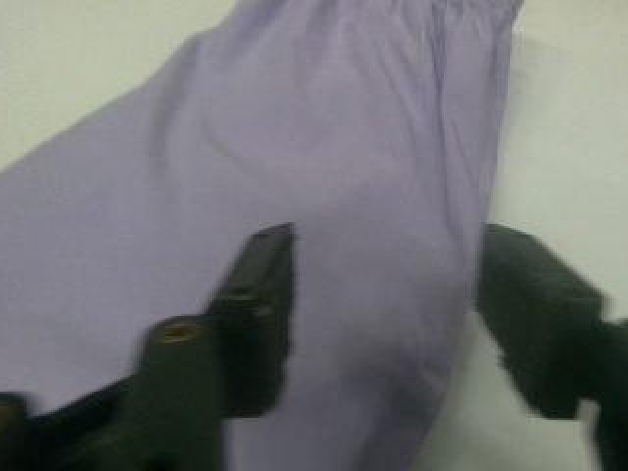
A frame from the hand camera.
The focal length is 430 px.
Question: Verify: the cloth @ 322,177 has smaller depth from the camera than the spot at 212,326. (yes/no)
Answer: no

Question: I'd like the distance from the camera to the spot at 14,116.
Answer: roughly 22.8 cm

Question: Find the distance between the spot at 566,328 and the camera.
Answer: roughly 6.6 cm

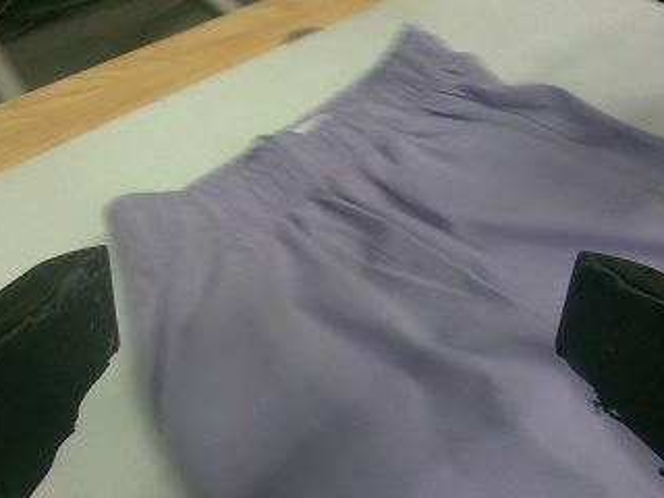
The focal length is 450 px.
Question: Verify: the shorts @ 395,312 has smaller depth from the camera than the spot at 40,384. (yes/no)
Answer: no

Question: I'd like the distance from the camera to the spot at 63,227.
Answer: roughly 23.0 cm

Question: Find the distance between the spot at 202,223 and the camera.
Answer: roughly 23.7 cm

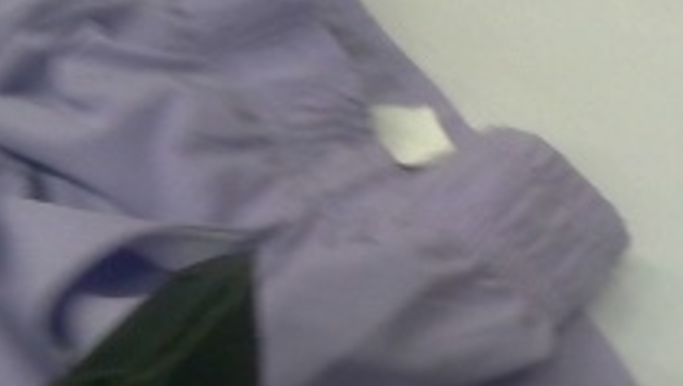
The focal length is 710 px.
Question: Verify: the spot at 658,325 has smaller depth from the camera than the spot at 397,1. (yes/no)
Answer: yes

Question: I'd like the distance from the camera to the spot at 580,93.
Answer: roughly 25.0 cm

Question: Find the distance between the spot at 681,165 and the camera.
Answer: roughly 21.6 cm

